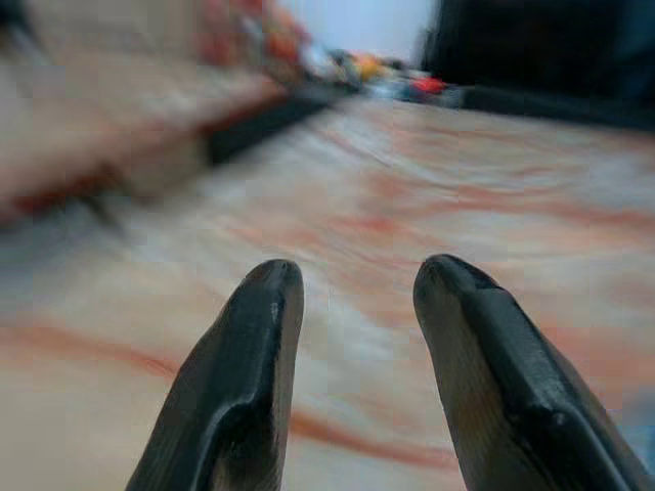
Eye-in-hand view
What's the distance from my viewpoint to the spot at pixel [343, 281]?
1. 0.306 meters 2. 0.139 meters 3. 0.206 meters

1. 0.306 meters

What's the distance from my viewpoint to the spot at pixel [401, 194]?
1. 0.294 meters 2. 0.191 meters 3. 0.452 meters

3. 0.452 meters

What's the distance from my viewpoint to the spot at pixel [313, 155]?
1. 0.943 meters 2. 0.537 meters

2. 0.537 meters

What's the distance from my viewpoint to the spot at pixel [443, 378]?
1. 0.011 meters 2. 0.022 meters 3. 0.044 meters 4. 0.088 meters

4. 0.088 meters

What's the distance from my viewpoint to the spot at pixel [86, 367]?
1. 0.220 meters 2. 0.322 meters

1. 0.220 meters

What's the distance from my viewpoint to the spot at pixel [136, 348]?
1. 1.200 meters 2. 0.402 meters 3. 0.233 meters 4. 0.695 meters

3. 0.233 meters

